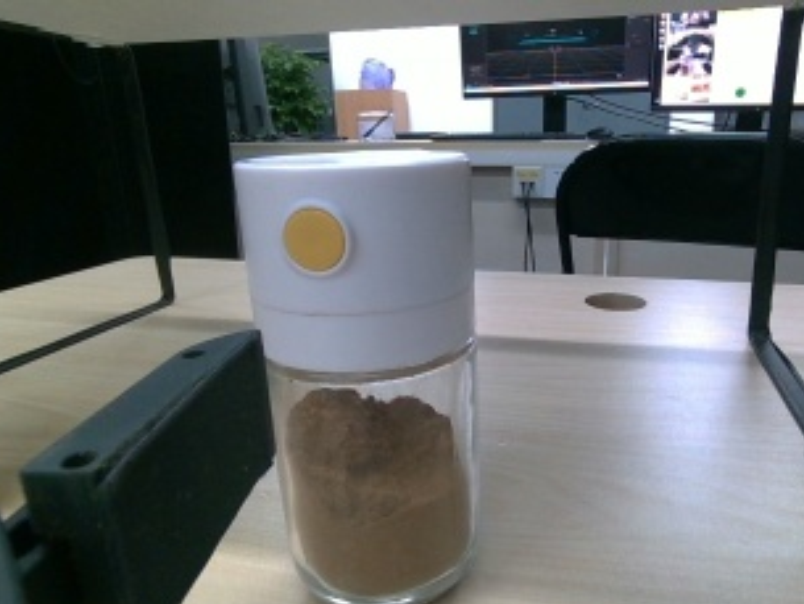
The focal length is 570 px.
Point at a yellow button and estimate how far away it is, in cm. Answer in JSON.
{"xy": [315, 238], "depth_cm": 12.5}
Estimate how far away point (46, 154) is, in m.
1.361
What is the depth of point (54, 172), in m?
1.380
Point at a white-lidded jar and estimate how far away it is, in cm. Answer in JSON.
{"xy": [354, 217], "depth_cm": 12.5}
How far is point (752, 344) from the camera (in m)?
0.370
